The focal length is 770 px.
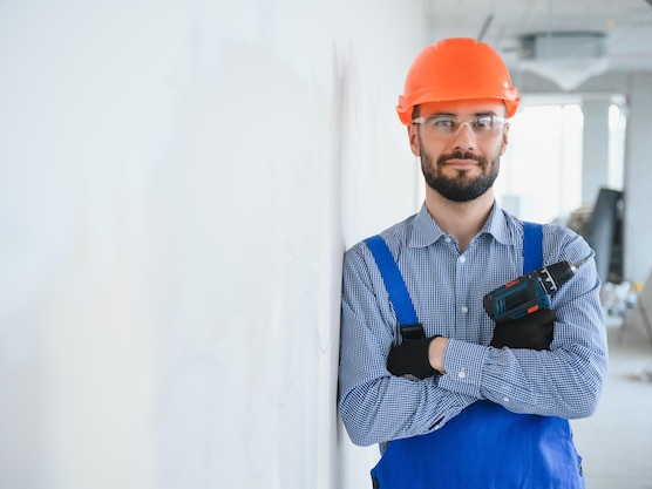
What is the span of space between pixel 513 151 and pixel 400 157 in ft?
40.3

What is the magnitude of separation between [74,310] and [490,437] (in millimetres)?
1268

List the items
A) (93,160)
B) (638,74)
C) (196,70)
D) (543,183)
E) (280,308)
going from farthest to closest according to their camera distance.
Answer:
(543,183)
(638,74)
(280,308)
(196,70)
(93,160)

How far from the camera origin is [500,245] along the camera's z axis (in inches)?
69.2

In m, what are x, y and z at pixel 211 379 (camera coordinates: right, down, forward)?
(-0.12, 0.14, 0.80)

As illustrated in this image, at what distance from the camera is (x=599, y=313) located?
1719mm

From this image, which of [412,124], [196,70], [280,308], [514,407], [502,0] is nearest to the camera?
[196,70]

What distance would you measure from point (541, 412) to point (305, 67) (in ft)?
2.78

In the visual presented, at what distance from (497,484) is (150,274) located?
1172 millimetres

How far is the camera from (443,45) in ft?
6.03

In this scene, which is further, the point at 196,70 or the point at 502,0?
the point at 502,0

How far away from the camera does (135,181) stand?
22.8 inches

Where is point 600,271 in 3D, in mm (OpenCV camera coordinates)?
(3856, 378, 10785)

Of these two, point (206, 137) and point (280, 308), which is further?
point (280, 308)

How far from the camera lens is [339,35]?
1.56 metres

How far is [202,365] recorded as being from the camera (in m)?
0.77

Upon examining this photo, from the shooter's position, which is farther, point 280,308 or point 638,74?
point 638,74

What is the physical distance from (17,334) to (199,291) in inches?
12.9

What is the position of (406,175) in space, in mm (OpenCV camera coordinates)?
(427, -368, 4092)

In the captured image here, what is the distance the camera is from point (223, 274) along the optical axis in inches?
32.5

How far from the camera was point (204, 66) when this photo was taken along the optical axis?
74 centimetres

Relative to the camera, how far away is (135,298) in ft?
1.92

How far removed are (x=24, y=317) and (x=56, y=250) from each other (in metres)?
0.05
